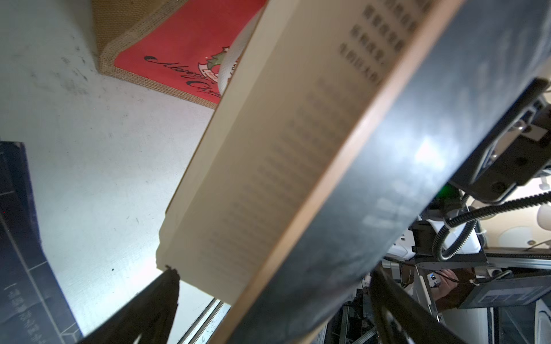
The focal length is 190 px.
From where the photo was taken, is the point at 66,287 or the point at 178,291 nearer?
the point at 178,291

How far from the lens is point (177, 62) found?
0.258 meters

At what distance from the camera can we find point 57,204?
19.3 centimetres

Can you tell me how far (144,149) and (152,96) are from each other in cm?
8.1

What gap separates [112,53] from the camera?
0.743ft

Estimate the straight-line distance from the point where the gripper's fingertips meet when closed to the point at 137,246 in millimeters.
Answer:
241

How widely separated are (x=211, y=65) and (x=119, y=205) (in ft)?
0.690

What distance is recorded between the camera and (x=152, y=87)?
0.289 metres

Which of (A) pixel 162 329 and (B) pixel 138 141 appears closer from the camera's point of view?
(A) pixel 162 329

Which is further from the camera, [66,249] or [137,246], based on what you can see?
[137,246]

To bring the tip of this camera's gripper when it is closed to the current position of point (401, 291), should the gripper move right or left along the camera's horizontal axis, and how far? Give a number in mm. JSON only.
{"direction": "right", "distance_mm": 51}

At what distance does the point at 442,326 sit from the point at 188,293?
0.336m

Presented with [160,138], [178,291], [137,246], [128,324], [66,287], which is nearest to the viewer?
[128,324]

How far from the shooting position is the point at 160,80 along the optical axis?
11.43 inches

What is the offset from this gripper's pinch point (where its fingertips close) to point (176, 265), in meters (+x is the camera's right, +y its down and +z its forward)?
(-0.054, -0.002, 0.009)

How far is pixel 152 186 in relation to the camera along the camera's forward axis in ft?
0.906

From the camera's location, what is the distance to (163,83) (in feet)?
0.973

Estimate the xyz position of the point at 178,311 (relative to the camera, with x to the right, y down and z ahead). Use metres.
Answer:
(-0.144, 0.197, 0.288)

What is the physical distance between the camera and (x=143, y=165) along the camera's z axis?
26.9 centimetres

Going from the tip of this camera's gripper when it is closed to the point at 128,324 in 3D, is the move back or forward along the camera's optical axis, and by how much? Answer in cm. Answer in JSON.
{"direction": "back", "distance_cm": 3.2}

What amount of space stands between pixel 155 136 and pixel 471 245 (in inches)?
21.33

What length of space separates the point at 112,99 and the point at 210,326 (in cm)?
36.2

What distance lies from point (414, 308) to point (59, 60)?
0.353 m

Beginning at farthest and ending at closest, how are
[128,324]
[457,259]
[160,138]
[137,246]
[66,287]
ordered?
[457,259] > [160,138] > [137,246] > [66,287] > [128,324]

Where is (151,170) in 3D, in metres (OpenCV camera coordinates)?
(-0.178, -0.002, 0.278)

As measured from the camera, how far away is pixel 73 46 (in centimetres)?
21.8

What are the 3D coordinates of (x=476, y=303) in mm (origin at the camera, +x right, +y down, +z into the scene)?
(678, 416, 641)
